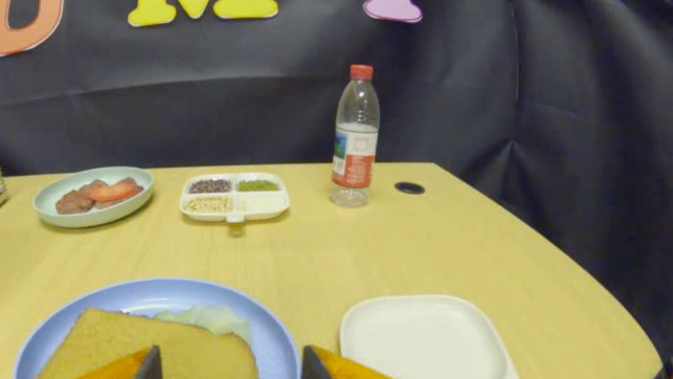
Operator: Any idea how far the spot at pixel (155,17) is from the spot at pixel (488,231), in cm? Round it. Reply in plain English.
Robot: The direct distance between the spot at pixel (155,17) and the spot at pixel (488,231) works out to 83 cm.
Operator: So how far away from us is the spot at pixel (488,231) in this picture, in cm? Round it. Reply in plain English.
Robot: The spot at pixel (488,231) is at a depth of 49 cm.
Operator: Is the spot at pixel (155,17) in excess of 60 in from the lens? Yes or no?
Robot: No.
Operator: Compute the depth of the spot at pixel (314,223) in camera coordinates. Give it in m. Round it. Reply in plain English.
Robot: From the viewpoint of this photo, the spot at pixel (314,223) is 0.46 m away.
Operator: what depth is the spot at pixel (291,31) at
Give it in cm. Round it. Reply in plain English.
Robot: Seen from the camera, the spot at pixel (291,31) lies at a depth of 72 cm.
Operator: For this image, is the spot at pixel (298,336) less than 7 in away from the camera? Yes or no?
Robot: No.
